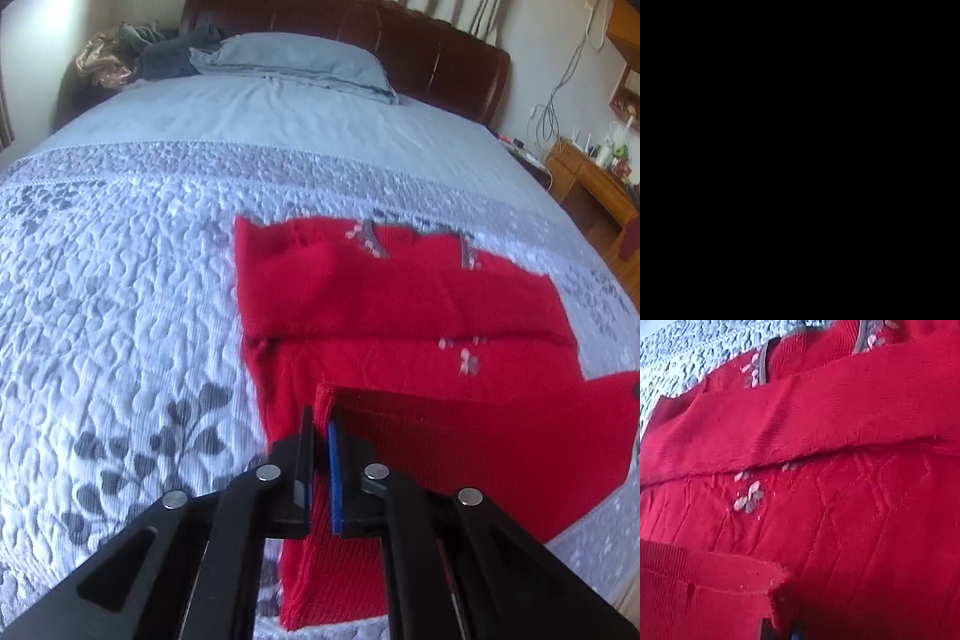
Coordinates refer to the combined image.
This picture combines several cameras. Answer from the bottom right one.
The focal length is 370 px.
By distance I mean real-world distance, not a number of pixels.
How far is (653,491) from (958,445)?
35.3 centimetres

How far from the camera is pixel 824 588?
0.228 meters

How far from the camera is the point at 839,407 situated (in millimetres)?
305

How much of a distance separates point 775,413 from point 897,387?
0.408 ft

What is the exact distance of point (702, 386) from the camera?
0.503m

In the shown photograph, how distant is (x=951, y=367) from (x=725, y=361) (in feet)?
1.163

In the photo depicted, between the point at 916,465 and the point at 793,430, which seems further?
the point at 793,430

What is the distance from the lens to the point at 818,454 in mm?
297

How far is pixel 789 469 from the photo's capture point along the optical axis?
12.32 inches

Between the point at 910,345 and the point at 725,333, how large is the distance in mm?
371

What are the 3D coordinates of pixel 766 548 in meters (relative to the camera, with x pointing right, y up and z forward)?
(-0.026, -0.052, 0.278)

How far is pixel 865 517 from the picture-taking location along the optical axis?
0.238 metres

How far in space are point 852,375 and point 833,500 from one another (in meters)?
0.124

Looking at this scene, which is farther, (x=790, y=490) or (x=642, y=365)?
(x=642, y=365)

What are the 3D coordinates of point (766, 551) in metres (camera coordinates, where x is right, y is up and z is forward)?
(-0.026, -0.054, 0.276)

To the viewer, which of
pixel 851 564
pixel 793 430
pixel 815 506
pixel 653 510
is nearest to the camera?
pixel 851 564

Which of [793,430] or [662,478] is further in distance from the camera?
[662,478]

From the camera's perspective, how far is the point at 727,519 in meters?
0.324

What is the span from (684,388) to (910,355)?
0.375 meters

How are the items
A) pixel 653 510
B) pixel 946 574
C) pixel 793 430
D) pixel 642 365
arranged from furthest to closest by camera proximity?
pixel 642 365 > pixel 653 510 > pixel 793 430 > pixel 946 574

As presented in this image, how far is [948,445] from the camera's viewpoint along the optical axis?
22.6 centimetres

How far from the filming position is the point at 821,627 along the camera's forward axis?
215mm

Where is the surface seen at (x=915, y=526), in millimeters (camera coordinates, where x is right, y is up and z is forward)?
(69, -26, 213)
